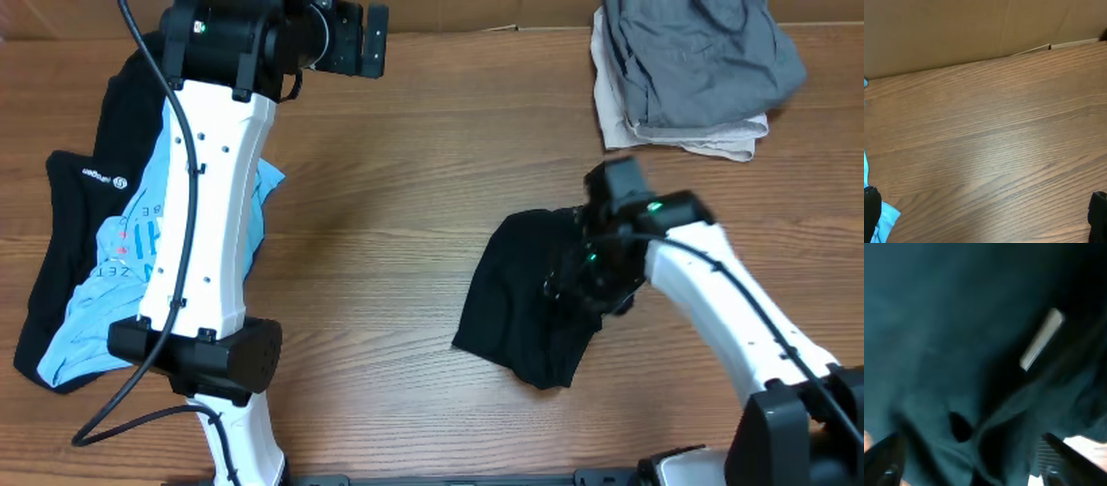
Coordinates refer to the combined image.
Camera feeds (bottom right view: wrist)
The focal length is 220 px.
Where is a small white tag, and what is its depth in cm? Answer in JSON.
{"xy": [1041, 339], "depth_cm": 14.2}
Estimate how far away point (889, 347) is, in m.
0.19
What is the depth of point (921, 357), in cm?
18.2
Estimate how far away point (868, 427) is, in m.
0.24
